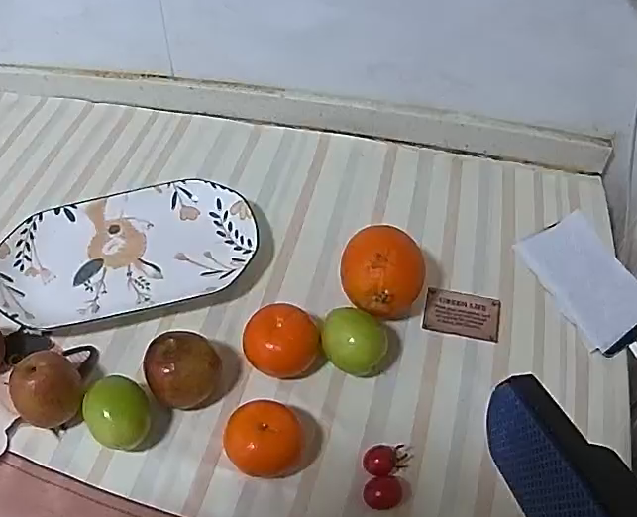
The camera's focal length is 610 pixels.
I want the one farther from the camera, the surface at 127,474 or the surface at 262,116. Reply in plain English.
The surface at 262,116 is the more distant one.
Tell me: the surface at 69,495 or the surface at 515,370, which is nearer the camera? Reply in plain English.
The nearer one is the surface at 69,495.
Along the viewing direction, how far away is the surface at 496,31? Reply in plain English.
It's about 60.2 centimetres away.
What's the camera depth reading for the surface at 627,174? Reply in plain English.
Depth: 68.1 centimetres.
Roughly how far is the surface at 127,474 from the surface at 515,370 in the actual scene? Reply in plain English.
It's about 35.0 centimetres.
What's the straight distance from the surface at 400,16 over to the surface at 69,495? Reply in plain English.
That's roughly 56.3 centimetres.
